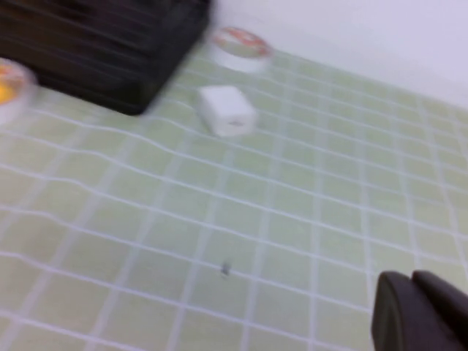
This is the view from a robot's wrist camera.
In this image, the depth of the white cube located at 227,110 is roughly 45 cm.
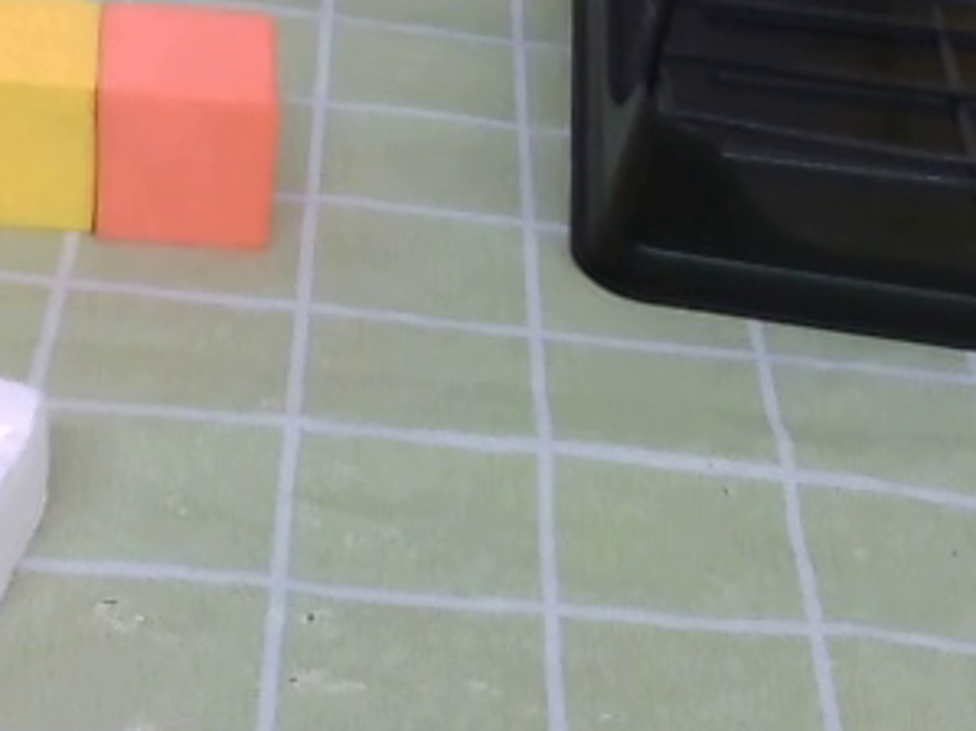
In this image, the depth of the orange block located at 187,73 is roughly 41 cm.
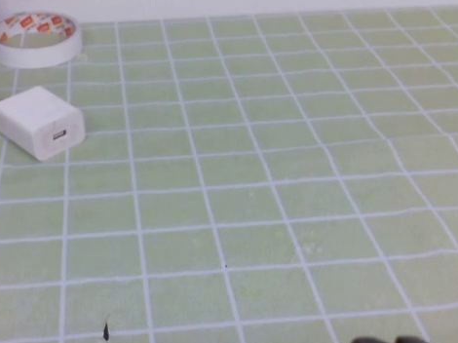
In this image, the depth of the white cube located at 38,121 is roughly 43 cm.
